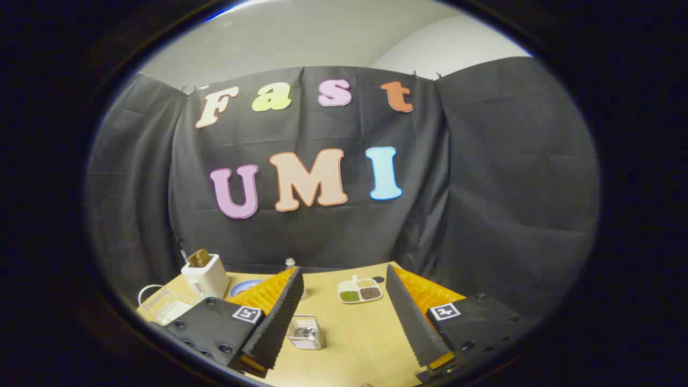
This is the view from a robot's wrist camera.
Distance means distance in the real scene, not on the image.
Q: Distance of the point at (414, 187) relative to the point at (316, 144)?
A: 0.560 m
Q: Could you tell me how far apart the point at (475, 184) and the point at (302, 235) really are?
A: 0.931 m
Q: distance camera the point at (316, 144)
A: 0.843 m
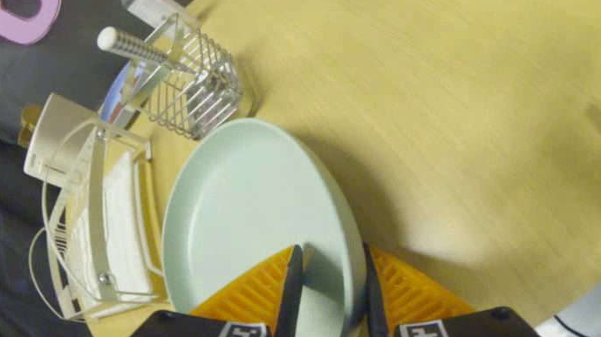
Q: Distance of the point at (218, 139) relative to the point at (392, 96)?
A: 0.132 m
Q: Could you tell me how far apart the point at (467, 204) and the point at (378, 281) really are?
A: 0.072 m
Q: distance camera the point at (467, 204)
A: 0.136 m
